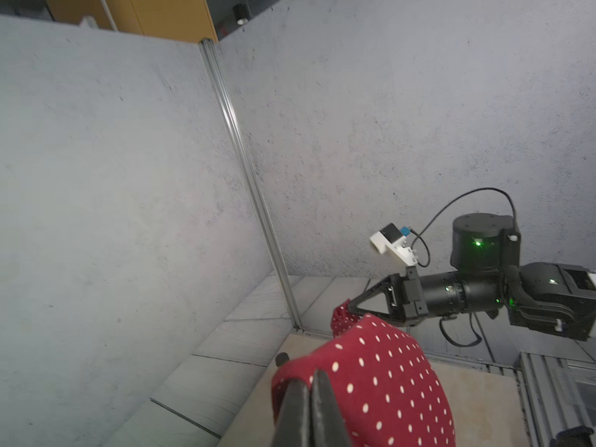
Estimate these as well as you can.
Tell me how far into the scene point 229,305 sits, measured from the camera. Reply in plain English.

Seen from the camera, point 229,305 lies at a depth of 36.9 inches.

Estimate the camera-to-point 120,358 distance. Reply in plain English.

The distance from the camera to point 120,358 is 24.3 inches.

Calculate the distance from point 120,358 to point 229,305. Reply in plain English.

A string stretched from point 120,358 to point 229,305 would measure 14.7 inches.

